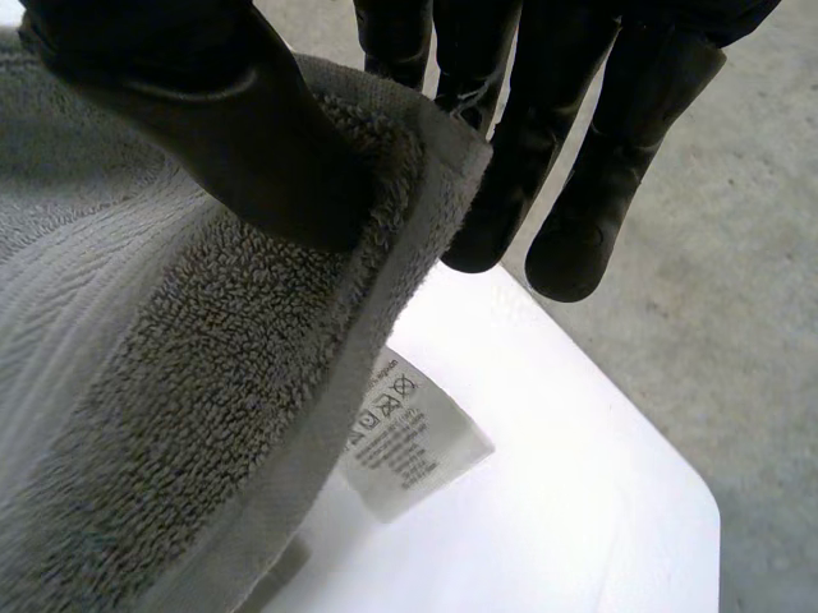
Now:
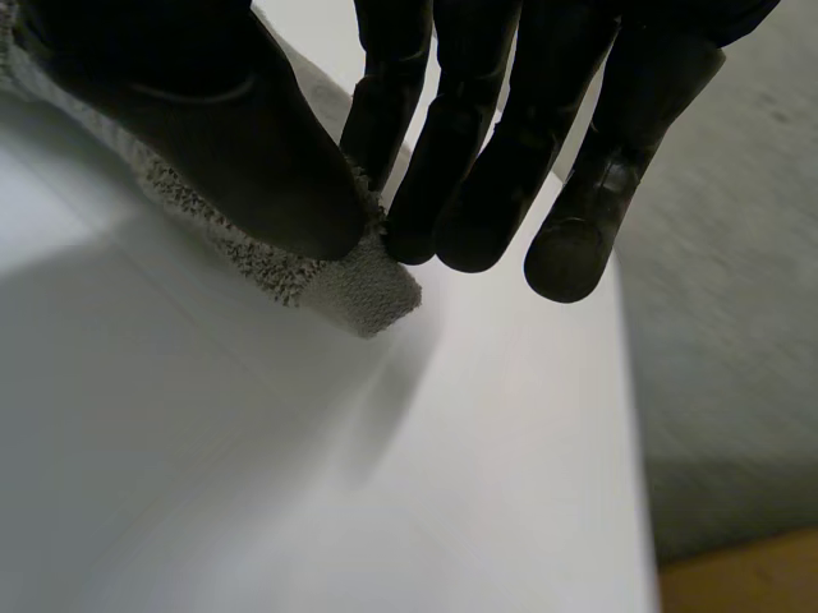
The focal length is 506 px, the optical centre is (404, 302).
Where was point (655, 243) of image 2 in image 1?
[769, 506]
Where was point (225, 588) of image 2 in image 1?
out of view
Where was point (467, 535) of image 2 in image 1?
out of view
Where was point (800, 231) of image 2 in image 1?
out of view
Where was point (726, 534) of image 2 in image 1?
out of view
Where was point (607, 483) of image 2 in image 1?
out of view
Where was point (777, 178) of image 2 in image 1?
out of view
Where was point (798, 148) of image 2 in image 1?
out of view
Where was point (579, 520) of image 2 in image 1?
out of view
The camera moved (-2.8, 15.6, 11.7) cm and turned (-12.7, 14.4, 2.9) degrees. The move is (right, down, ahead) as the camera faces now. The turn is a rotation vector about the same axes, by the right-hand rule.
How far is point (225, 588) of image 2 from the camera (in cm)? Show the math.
Match in image 1: out of view, so can't triangulate
Depth by eye ≈ 11.7 cm
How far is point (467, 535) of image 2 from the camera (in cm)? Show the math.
Match in image 1: out of view, so can't triangulate
Depth by eye ≈ 18.3 cm
